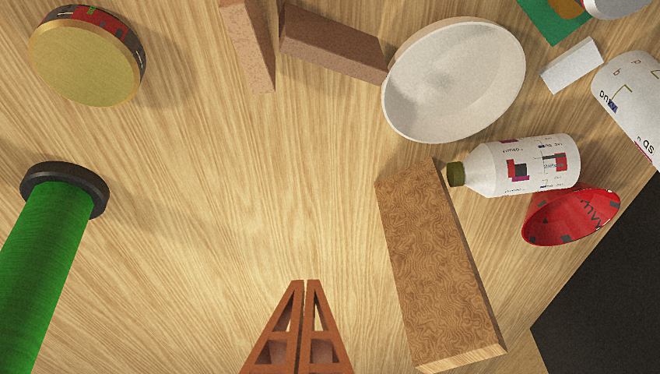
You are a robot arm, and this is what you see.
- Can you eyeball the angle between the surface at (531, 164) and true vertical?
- About 41 degrees.
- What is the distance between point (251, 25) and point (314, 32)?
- About 2 inches.
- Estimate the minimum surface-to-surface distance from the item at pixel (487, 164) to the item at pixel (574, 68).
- About 2 inches.
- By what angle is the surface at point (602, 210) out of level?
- About 57 degrees.
